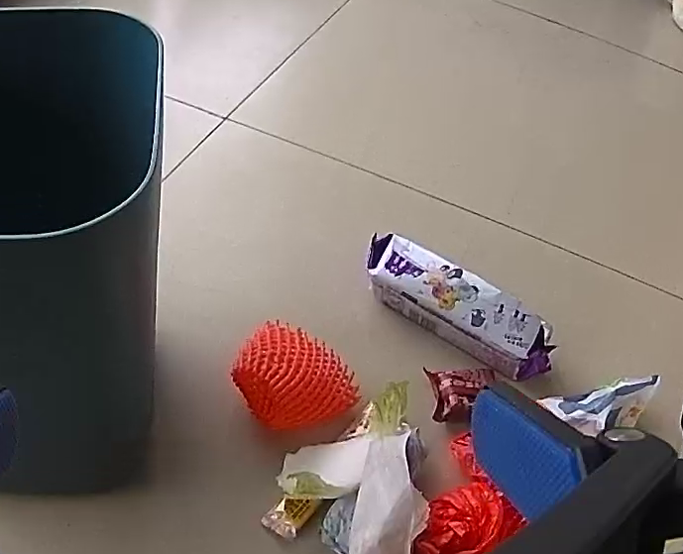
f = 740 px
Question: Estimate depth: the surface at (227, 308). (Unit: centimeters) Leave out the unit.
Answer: 68.4

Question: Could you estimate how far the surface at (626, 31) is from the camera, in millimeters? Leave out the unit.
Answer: 1361

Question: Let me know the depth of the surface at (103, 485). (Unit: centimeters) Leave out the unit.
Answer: 52.3

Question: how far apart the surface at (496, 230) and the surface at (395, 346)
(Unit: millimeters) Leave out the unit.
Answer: 222

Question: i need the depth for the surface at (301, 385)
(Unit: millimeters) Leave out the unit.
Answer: 580

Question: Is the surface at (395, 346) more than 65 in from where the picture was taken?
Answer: No

